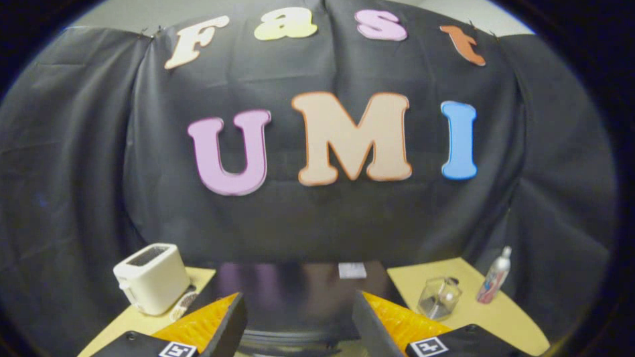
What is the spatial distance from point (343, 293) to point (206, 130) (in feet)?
2.180

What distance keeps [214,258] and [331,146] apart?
61.2cm

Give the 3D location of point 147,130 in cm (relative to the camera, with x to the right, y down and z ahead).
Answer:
(-64.7, -25.0, 64.7)

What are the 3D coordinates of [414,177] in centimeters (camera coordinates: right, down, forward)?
(30.6, -1.1, 65.0)

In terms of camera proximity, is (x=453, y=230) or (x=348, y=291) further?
(x=453, y=230)

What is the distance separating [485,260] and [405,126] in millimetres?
695

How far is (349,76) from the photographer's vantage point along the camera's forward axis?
0.616 meters

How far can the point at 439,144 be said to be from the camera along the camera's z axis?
0.634m

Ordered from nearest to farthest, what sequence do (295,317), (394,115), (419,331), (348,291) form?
(419,331)
(295,317)
(348,291)
(394,115)

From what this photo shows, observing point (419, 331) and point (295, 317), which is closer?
point (419, 331)

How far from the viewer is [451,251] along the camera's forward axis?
2.235 feet

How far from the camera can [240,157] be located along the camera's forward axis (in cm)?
65.4

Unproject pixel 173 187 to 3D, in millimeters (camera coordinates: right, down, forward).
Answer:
(-510, 17, 666)

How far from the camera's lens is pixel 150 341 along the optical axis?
4.3cm

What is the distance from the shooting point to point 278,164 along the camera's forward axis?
2.139 feet

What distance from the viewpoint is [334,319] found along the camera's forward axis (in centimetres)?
21.9

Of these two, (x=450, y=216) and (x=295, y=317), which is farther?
(x=450, y=216)

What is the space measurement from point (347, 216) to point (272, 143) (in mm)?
347

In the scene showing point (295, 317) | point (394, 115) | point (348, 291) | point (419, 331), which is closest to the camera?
point (419, 331)

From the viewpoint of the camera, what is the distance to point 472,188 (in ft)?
2.132

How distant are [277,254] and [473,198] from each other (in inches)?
29.38

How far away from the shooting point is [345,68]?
2.013 feet

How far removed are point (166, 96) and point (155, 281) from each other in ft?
2.398
